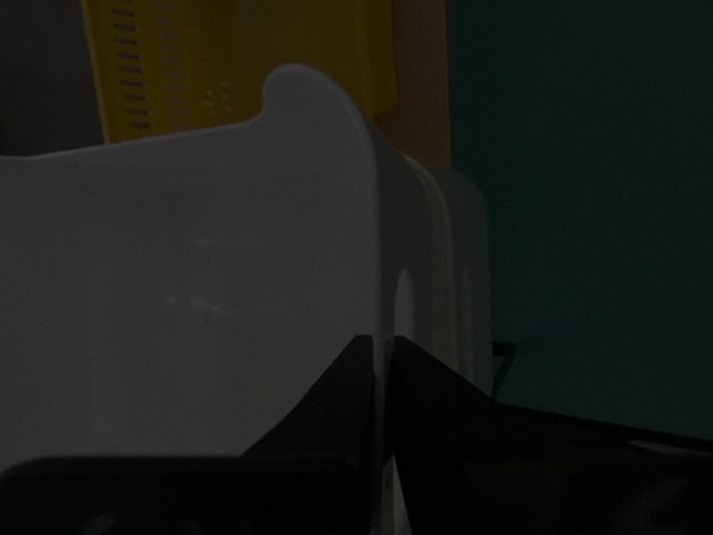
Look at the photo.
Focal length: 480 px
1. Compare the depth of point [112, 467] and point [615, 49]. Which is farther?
point [615, 49]
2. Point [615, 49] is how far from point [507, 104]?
7.3 cm
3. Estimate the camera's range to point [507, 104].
35.6 cm
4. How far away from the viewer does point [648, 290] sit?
33.2 cm
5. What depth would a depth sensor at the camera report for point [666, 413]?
33.7 cm
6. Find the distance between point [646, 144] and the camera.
31.9 cm
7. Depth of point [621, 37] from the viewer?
31.6 cm
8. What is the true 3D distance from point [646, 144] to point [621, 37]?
7.1 cm
